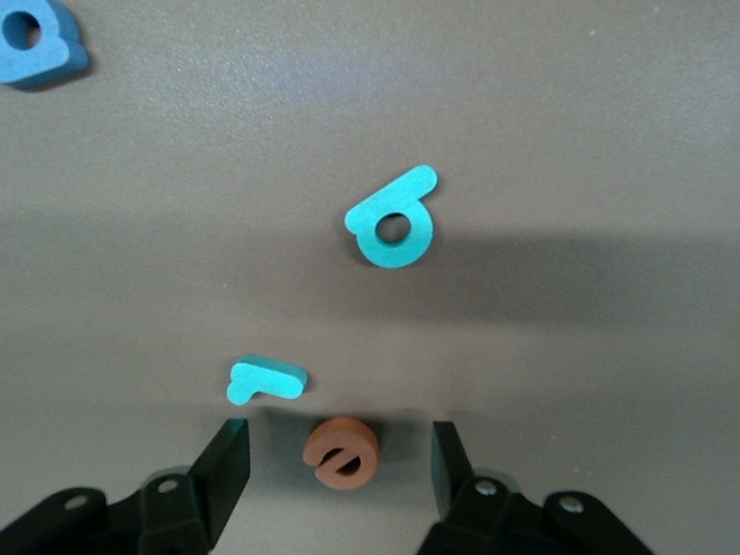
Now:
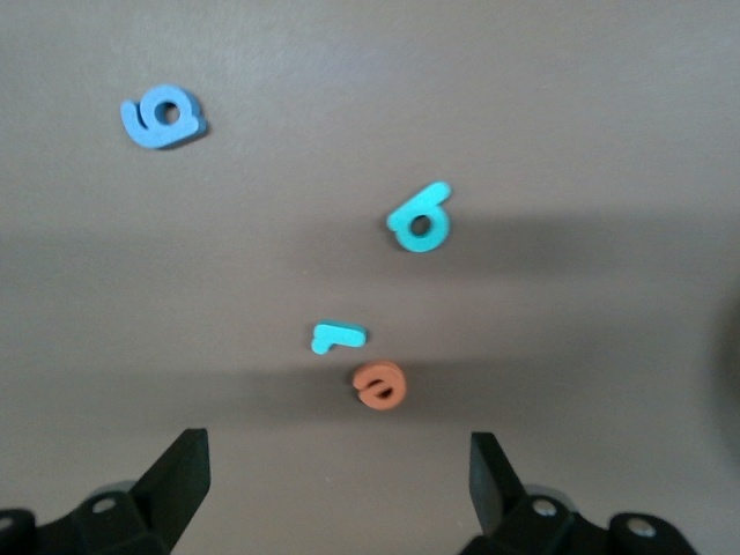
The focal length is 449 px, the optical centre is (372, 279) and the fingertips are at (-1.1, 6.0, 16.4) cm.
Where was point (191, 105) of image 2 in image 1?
[59, 22]
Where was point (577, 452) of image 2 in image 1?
out of view
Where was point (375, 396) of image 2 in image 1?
[335, 471]
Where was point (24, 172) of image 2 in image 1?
out of view
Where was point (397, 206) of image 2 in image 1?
[361, 198]
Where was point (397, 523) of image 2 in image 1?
out of view
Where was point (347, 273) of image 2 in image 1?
[284, 291]
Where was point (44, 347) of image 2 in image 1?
out of view
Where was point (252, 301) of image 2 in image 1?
[149, 321]
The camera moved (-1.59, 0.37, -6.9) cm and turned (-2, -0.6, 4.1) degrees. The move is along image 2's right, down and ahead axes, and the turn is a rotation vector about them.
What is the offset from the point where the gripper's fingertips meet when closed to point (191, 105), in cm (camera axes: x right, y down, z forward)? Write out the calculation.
In image 1: (59, 22)
Lens distortion: small
Without the rotation = (59, 22) rotated by (2, 0.6, -4.1) degrees = (41, 26)
Disparity in x = 41 - 191 = -150 px
Pixels from centre = 41 - 372 = -331 px
Depth = (focal length · move right - pixels from centre · move ahead) / disparity = (449 · (-1.59) - (-331) · (-6.9)) / (-150) = (-713.91 - 2283.9) / (-150) = -2997.81 / (-150) = 20.0 cm
Right of the camera = (x - centre x) · depth / focal length = (191 - 372) · 20.0 / 449 = -8.1 cm
Down from the camera = (y - centre y) · depth / focal length = (105 - 279) · 20.0 / 449 = -7.8 cm
From the fingertips = (right, down, depth) - fingertips = (-8.1, -7.8, 20.0) - (-1.1, 6.0, 16.4) = (-7.0, -13.8, 3.6) cm
Would the fingertips close on that exact spot? no
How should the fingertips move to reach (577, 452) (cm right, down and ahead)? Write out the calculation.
In image 1: out of view, so can't triangulate
Estimated depth ≈ 24.8 cm
Right of the camera ≈ 11.4 cm
Down from the camera ≈ 9.7 cm
From the fingertips = (right, down, depth) - fingertips = (11.4, 9.7, 24.8) - (-1.1, 6.0, 16.4) = (12.5, 3.7, 8.4) cm
Would the fingertips close on that exact spot? no
